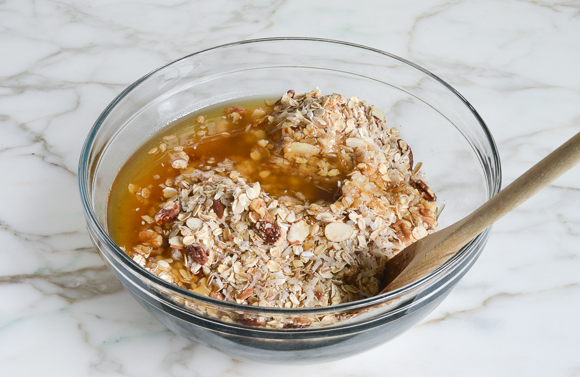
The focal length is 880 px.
The bowl rim at column 263, row 309 — real length?
[1] 235 millimeters [2] 108 millimeters
1
